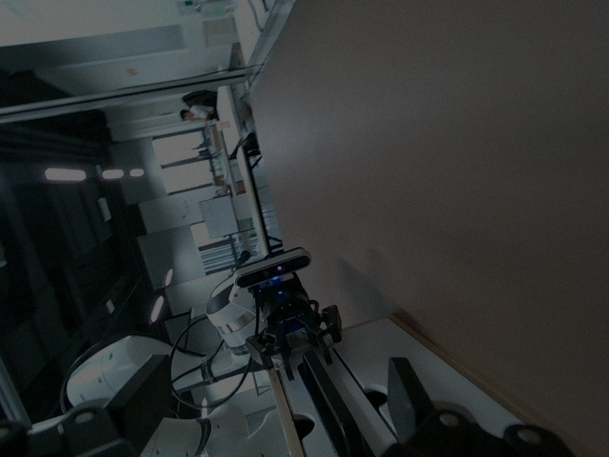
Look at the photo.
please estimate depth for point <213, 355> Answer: approximately 0.669 m
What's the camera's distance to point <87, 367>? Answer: approximately 0.670 m
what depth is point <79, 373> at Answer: approximately 0.673 m
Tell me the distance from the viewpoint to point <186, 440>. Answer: approximately 0.834 m
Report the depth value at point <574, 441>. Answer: approximately 0.275 m
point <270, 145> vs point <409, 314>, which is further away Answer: point <270, 145>
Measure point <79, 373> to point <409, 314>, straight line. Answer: approximately 0.604 m
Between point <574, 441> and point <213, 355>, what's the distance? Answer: approximately 0.546 m
